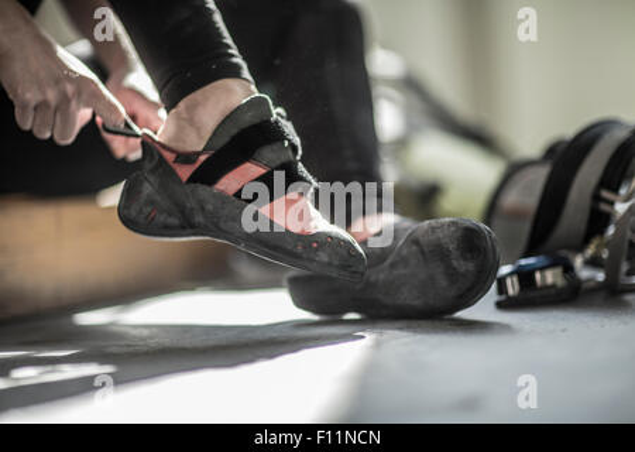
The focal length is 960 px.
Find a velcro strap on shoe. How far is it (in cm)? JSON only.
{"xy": [247, 150], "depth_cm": 90.6}
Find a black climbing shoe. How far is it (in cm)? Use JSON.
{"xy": [232, 191], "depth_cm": 90.8}
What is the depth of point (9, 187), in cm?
135.5
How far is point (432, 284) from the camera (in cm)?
94.1
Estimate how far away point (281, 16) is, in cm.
110.8
